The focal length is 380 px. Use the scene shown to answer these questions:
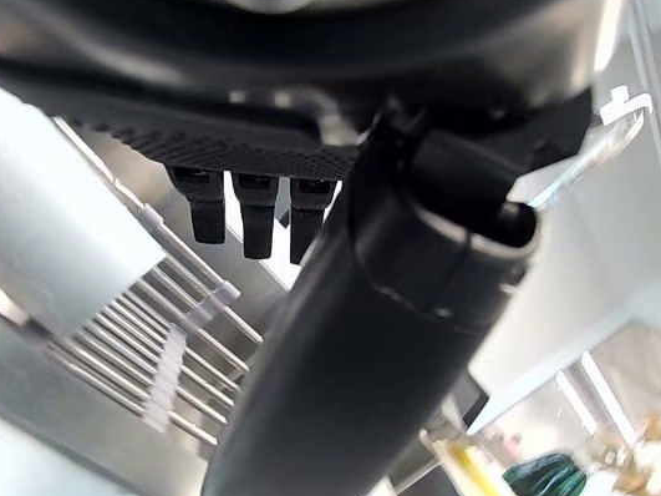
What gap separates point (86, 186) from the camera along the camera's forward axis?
0.22m

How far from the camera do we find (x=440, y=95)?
49mm

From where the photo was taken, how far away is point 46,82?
50 millimetres

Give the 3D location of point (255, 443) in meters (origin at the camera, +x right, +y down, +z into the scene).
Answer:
(-0.014, 0.035, 0.067)

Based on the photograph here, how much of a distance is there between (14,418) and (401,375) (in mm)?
114

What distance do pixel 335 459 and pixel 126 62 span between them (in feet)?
0.22

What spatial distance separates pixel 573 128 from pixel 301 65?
3.8 centimetres

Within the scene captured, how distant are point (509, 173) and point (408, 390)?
35mm

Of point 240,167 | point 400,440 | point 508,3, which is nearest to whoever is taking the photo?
point 508,3

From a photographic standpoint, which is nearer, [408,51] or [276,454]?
[408,51]

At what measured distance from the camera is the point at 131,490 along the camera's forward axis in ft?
0.39

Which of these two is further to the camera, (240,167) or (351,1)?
(240,167)

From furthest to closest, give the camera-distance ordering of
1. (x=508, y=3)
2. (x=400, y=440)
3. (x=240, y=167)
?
1. (x=240, y=167)
2. (x=400, y=440)
3. (x=508, y=3)

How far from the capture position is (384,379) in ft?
0.19

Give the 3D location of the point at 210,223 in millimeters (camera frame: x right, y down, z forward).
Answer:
(-48, -10, 150)

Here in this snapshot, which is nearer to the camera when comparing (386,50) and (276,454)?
(386,50)

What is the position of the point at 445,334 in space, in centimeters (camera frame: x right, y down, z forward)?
(1.6, 1.2, 5.4)

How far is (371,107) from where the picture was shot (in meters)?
0.05

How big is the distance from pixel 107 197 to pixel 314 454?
8.96 inches

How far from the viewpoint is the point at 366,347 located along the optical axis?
0.182ft

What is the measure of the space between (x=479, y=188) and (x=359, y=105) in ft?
0.07

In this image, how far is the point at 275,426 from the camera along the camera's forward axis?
0.06 metres

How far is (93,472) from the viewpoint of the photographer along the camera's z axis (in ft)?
0.37
